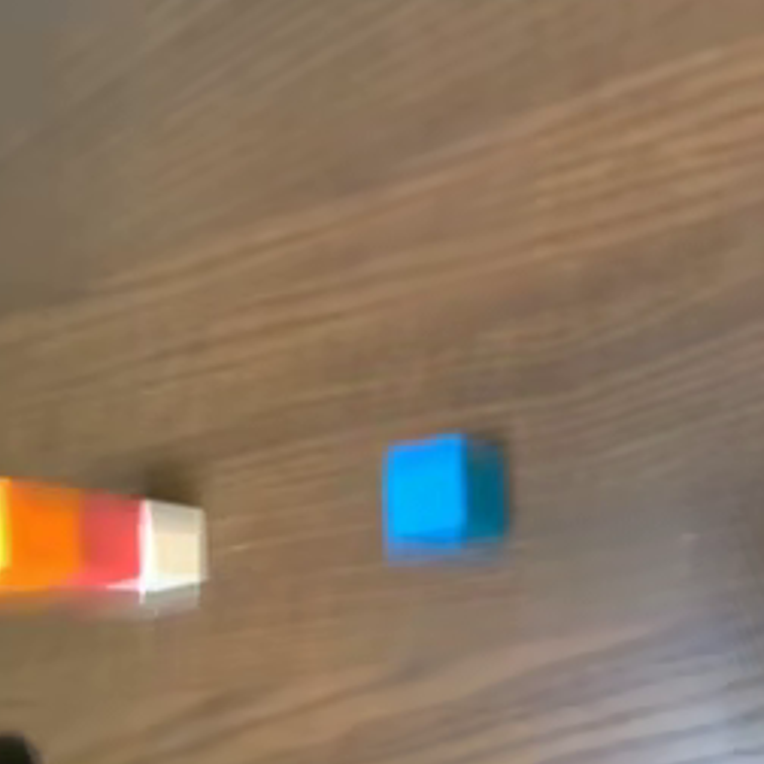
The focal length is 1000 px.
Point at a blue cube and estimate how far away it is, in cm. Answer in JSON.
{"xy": [444, 471], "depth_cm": 27.6}
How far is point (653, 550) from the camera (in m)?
0.275
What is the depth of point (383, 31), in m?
0.348
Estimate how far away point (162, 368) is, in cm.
36.7
